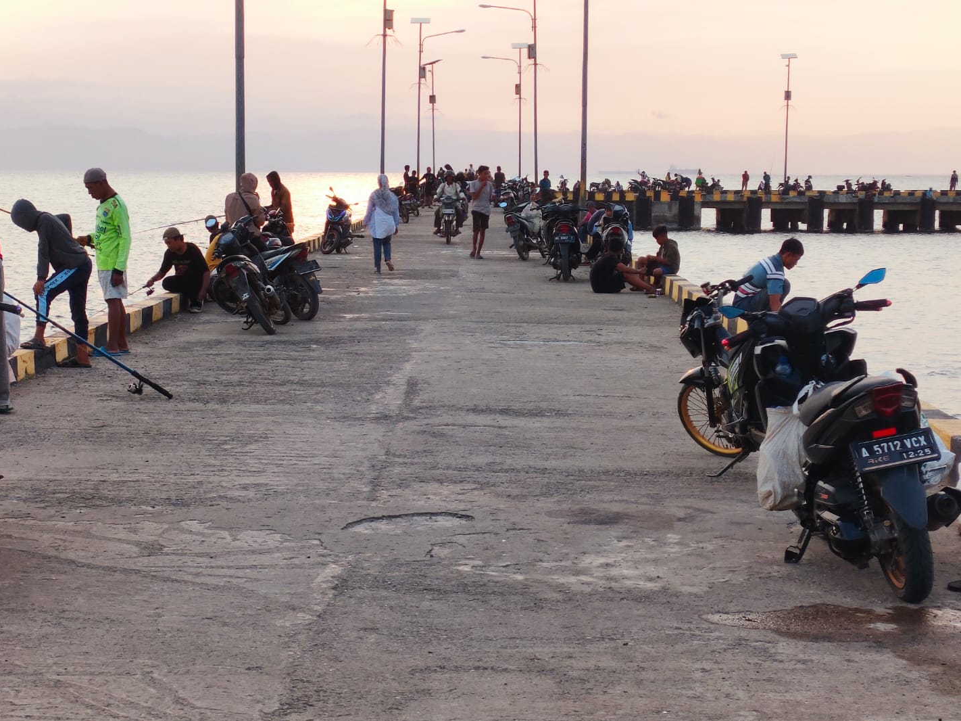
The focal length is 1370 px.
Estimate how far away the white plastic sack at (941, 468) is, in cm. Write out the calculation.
Edges: (932, 419), (932, 493)
True size: about 30.8 cm
Size in the image = 493 - 419 = 74 px
Distance = focal length * true size / size in the image = 1370 * 30.8 / 74 = 570.2 cm
